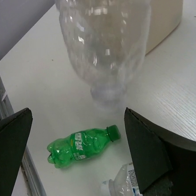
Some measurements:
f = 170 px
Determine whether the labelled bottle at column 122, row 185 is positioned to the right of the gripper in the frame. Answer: yes
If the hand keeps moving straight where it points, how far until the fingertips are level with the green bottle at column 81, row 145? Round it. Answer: 5 centimetres
